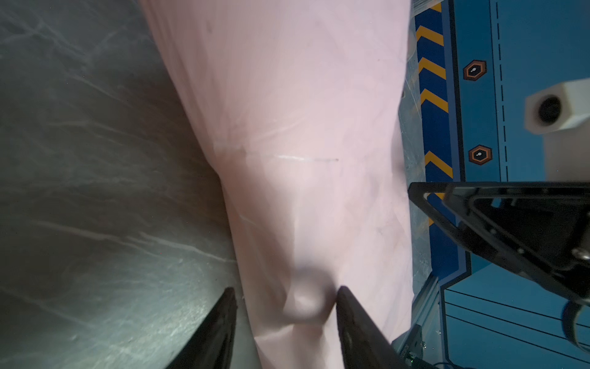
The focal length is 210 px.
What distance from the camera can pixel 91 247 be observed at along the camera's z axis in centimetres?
10.3

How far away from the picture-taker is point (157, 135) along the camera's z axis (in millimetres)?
125

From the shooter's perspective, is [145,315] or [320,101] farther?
[145,315]

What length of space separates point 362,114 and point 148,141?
0.119 m

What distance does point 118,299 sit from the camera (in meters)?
0.110

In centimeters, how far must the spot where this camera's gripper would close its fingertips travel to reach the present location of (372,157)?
7.6

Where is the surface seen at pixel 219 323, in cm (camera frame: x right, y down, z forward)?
(-2.4, 4.6, 7.2)

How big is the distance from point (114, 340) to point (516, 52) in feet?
2.573

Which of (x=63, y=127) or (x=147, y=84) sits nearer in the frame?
(x=63, y=127)

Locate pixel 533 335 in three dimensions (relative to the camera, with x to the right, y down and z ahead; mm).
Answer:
(573, 336, 482)

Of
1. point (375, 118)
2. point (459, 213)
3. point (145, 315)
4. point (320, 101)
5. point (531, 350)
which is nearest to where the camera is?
point (320, 101)

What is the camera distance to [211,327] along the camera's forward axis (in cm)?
7.0

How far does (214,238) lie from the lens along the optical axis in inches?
5.80

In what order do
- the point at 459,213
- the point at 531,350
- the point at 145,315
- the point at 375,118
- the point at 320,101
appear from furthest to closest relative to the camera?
the point at 531,350 > the point at 459,213 > the point at 145,315 > the point at 375,118 > the point at 320,101

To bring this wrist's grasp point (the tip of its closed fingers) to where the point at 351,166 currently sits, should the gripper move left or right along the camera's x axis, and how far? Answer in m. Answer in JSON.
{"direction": "right", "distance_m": 0.028}

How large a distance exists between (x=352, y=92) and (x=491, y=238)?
148 mm

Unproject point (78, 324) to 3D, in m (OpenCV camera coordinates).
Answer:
(-0.101, 0.065, 0.099)

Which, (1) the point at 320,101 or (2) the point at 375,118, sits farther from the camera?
(2) the point at 375,118

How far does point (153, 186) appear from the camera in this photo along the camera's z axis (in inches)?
4.84

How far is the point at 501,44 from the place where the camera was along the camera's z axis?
479 mm

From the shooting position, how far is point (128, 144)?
4.54 inches

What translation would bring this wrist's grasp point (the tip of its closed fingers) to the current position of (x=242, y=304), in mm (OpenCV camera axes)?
(-34, 38, 66)

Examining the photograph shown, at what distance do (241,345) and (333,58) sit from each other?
0.187 metres

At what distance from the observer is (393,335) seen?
0.177 metres

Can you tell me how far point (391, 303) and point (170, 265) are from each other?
0.163 metres

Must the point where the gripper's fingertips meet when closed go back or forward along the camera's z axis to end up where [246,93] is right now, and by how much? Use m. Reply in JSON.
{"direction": "back", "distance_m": 0.038}

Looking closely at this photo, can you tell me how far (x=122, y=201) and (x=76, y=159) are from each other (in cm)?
2.7
